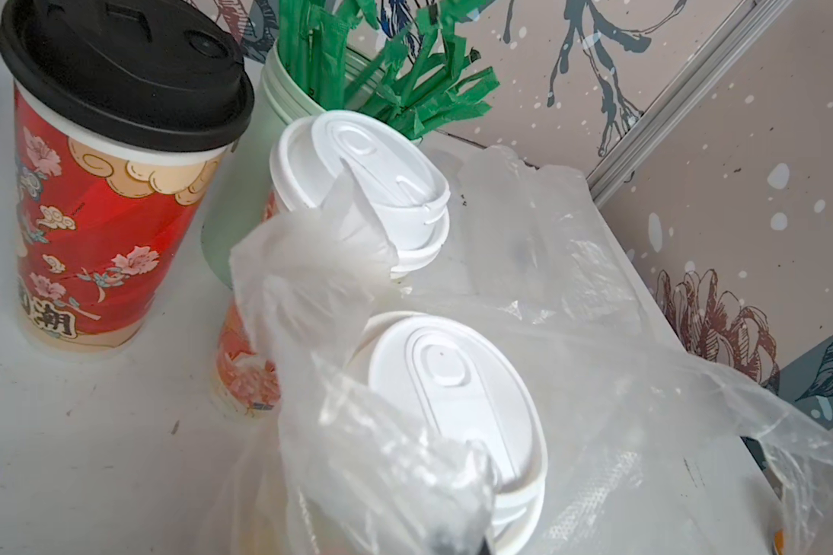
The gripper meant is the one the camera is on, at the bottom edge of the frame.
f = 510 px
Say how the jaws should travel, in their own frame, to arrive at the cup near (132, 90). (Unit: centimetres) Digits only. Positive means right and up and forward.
[-11.3, 5.7, 12.7]
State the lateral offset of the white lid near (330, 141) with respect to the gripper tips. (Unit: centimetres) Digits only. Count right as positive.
-5.3
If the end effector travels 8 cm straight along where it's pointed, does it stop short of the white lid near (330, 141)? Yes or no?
yes
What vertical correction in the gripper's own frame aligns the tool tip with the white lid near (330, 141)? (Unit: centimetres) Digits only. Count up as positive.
3.0
